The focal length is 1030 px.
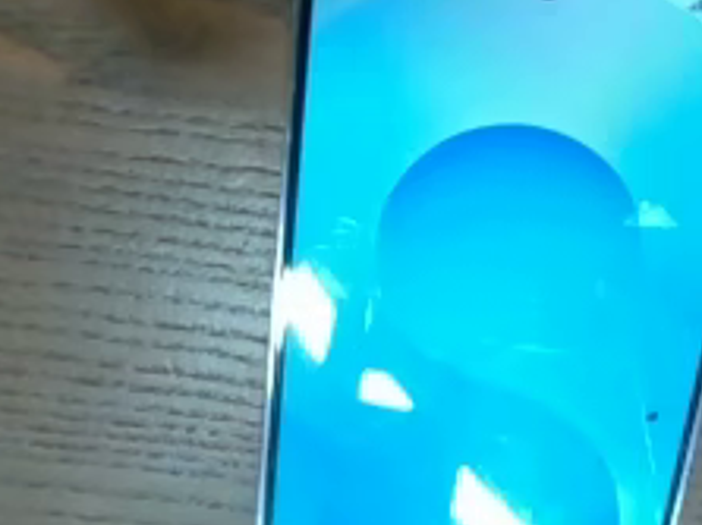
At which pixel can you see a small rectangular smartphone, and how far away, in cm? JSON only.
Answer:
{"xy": [511, 337], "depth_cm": 16.0}

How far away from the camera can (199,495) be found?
18.5cm

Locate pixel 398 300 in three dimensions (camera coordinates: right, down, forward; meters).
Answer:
(0.008, 0.006, 0.159)

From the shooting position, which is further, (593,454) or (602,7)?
(593,454)

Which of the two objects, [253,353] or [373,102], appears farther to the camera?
[253,353]

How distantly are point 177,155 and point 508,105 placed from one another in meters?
0.052

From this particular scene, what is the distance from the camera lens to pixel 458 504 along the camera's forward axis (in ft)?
0.565

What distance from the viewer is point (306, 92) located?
0.148 metres

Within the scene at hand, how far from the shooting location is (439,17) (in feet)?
0.467

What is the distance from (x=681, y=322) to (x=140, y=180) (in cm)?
8.8

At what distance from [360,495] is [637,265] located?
60 millimetres

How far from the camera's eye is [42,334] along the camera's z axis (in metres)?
0.175

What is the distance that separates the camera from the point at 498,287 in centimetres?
15.7

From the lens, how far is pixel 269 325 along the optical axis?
0.562ft

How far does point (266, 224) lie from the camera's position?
0.541 feet

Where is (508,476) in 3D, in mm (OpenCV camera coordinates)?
(26, 35, 169)

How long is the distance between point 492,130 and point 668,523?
7.5cm
